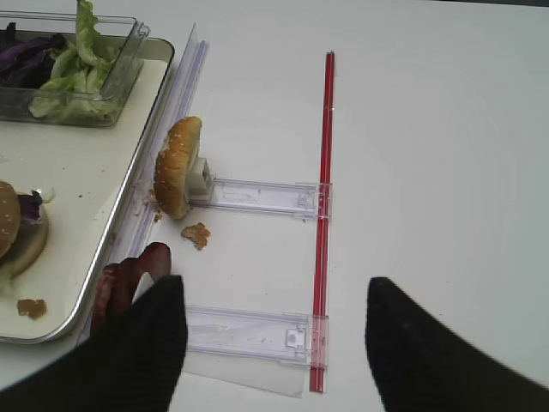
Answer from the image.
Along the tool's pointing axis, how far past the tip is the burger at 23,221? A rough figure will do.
22 cm.
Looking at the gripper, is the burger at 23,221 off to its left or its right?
Going by the photo, left.
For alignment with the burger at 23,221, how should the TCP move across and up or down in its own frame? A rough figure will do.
It's 21 cm left and 8 cm down in the gripper's frame.
